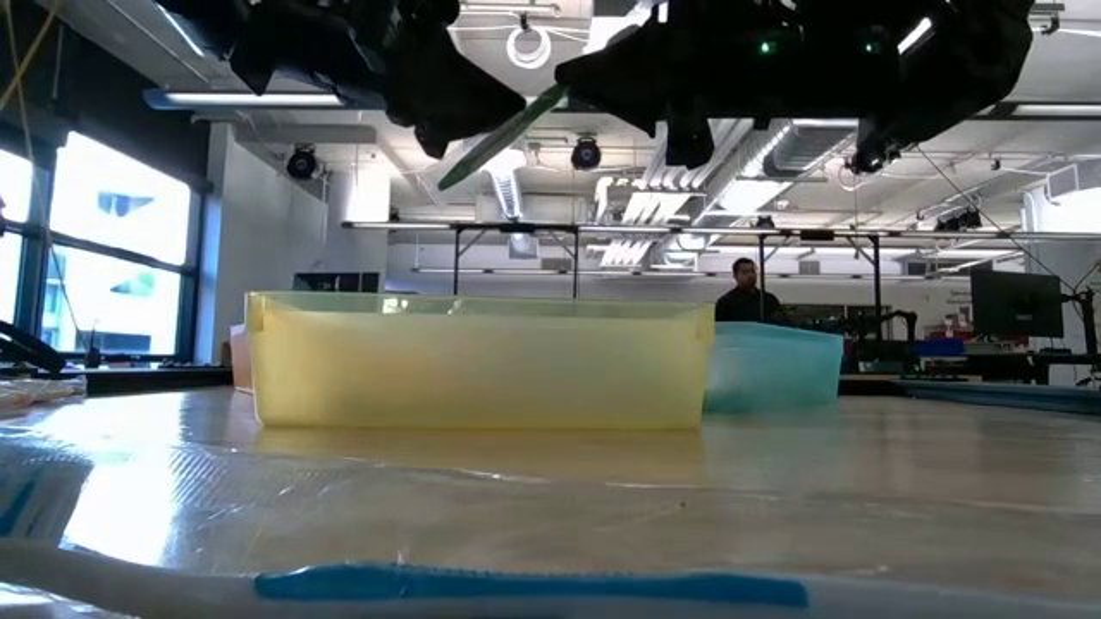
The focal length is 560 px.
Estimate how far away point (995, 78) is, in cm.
32.7
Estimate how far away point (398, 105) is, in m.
0.423
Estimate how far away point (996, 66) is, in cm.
32.4
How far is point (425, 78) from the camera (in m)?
0.379
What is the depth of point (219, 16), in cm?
40.0
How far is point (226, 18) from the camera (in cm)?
40.6
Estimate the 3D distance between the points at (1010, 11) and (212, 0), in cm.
52.5
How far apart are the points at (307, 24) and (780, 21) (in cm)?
31.8
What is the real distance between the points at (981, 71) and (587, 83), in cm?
23.2
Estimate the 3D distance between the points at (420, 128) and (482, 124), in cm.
6.0
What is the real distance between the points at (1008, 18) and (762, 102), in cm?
15.0
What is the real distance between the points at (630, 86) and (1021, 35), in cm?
23.4
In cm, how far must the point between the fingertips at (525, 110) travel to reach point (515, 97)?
1.8
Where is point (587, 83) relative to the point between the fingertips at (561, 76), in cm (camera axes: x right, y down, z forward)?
1.7, 1.2, -1.9
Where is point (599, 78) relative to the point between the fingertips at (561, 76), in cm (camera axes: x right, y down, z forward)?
2.5, 1.1, -2.3
